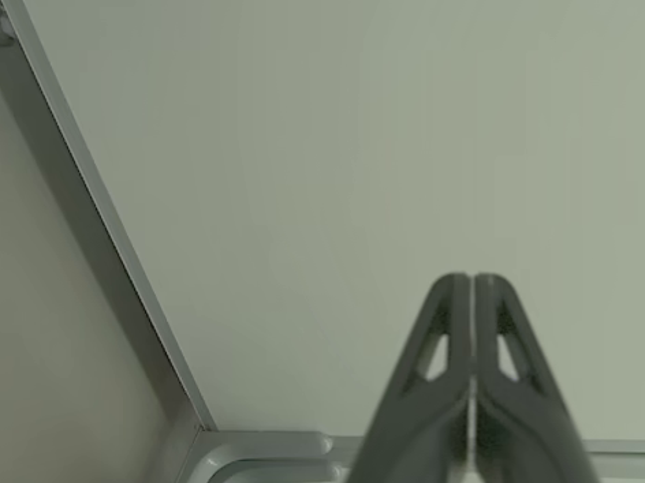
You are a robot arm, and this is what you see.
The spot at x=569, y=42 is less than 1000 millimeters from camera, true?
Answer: yes
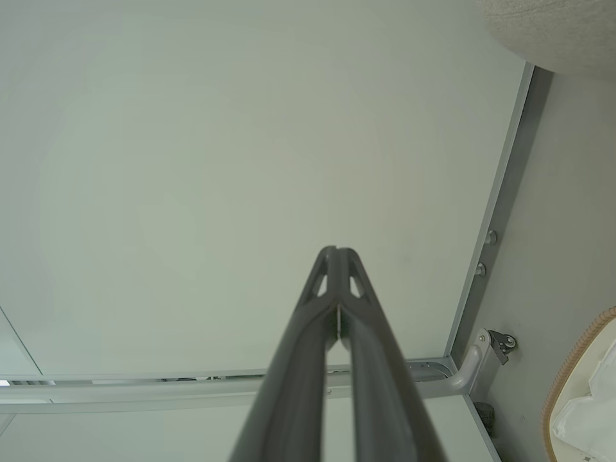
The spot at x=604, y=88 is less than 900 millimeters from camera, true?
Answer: yes
